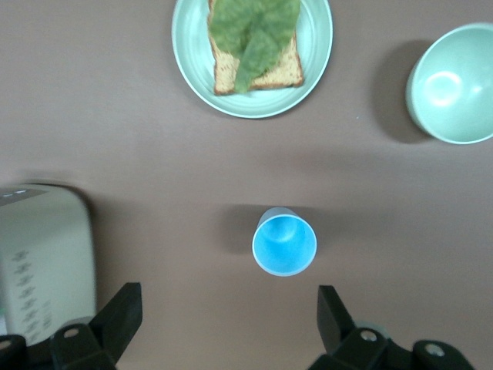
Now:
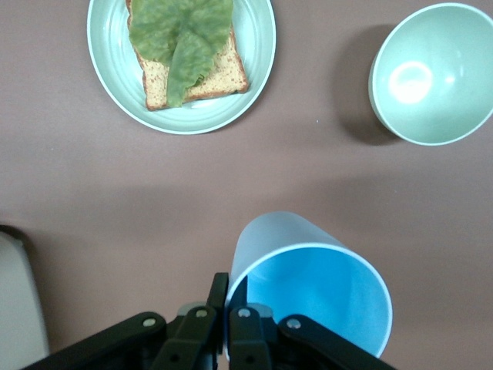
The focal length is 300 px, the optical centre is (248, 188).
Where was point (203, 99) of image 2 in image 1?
[263, 89]
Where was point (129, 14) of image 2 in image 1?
[210, 12]
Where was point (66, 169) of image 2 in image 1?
[133, 141]
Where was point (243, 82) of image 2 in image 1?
[300, 78]
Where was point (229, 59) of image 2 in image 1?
[289, 57]
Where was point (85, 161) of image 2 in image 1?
[151, 135]
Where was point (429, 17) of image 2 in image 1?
[464, 34]
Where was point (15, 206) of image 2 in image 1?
[84, 170]
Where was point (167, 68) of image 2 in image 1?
[237, 59]
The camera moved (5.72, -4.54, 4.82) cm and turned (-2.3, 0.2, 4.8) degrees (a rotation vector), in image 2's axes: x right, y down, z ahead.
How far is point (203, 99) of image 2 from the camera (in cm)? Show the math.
Same point in image 1: (263, 89)
Lens distortion: small
Corrected for the turn = (263, 89) rotated by (2.3, -0.2, -4.8) degrees = (253, 75)
Parallax in x = 253 - 203 = 50 px
Pixels from centre = 253 - 248 = 5 px
Depth = (focal length · move right - pixels from centre · move ahead) / parallax = (300 · 5.72 - 5 · 4.82) / 50 = (1716 - 24.1) / 50 = 1691.9 / 50 = 33.8 cm
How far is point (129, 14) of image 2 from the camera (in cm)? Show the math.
Same point in image 1: (210, 12)
Lens distortion: small
Corrected for the turn = (210, 12) rotated by (2.3, -0.2, -4.8) degrees = (193, -1)
Parallax in x = 193 - 129 = 64 px
Pixels from centre = 193 - 248 = -55 px
Depth = (focal length · move right - pixels from centre · move ahead) / parallax = (300 · 5.72 - (-55) · 4.82) / 64 = (1716 - (-265.1)) / 64 = 1981.1 / 64 = 31.0 cm
